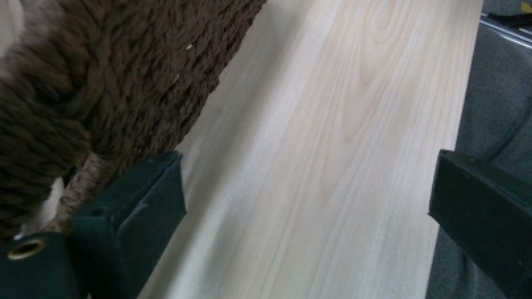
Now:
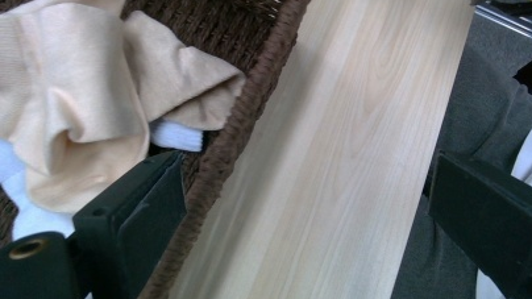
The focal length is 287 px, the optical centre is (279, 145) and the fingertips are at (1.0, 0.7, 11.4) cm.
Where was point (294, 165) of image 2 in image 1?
[265, 151]
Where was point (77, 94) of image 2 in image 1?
out of view
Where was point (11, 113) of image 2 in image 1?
out of view
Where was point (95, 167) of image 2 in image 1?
out of view
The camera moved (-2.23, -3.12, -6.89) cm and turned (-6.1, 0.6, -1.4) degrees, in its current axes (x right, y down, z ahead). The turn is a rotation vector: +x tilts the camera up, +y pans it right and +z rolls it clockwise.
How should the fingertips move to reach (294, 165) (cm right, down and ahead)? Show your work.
In image 1: (265, 151)
Lens distortion: small
With the camera's turn undone = (265, 151) rotated by (6.1, -0.6, 1.4) degrees = (262, 120)
Disparity in y = 120 - 165 = -45 px
Pixels from centre = 120 - 145 = -25 px
Depth = (focal length * move down - pixels from centre * move ahead) / disparity = (287 * (-3.12) - (-25) * (-6.89)) / (-45) = (-895.44 - 172.25) / (-45) = -1067.69 / (-45) = 23.7 cm
Right of the camera = (x - centre x) * depth / focal length = (294 - 279) * 23.7 / 287 = 1.2 cm
Down from the camera = (y - centre y) * depth / focal length = (165 - 145) * 23.7 / 287 = 1.7 cm
From the fingertips = (right, down, depth) - fingertips = (1.2, 1.7, 23.7) - (1.0, 0.7, 11.4) = (0.2, 1.0, 12.3) cm
Would the fingertips close on that exact spot? no
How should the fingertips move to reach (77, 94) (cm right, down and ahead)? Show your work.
In image 1: out of view, so can't triangulate
Estimated depth ~ 16.4 cm
Right of the camera ~ -11.7 cm
Down from the camera ~ -3.0 cm
From the fingertips = (right, down, depth) - fingertips = (-11.7, -3.0, 16.4) - (1.0, 0.7, 11.4) = (-12.7, -3.7, 5.0) cm
Would the fingertips close on that exact spot? no
